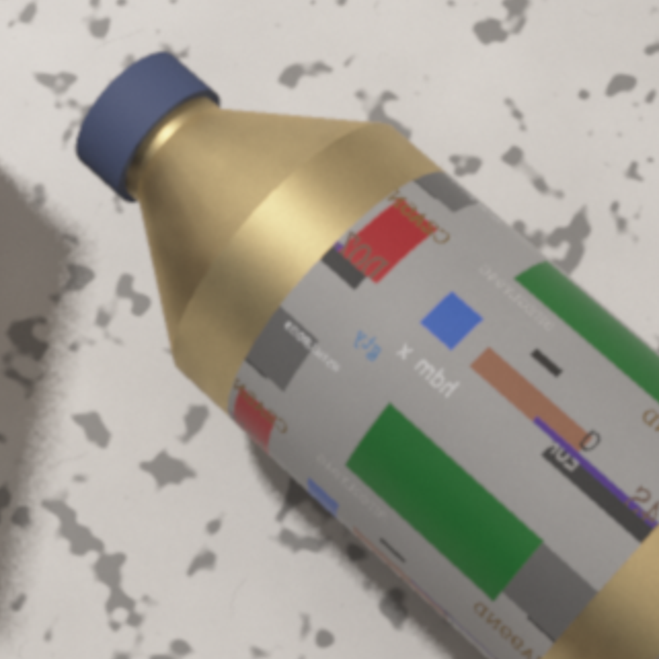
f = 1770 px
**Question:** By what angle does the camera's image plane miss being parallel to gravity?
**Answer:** Around 69°

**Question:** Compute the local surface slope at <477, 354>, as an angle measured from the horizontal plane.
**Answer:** Around 0°

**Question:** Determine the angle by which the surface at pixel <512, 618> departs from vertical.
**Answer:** Around 30°

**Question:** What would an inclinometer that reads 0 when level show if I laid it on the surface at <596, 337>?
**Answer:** Around 36°

